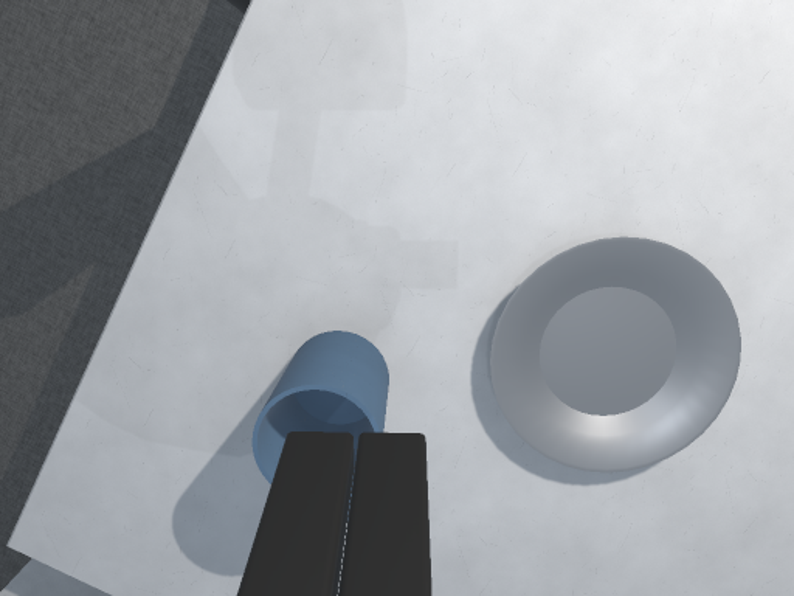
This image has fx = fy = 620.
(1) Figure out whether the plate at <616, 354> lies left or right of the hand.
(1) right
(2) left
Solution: (1)
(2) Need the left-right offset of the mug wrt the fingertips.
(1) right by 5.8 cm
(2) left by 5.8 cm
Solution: (2)
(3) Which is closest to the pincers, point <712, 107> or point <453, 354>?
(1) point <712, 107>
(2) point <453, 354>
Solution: (2)
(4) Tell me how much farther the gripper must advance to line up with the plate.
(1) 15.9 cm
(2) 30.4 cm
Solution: (2)
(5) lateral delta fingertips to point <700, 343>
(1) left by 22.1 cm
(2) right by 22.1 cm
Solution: (2)
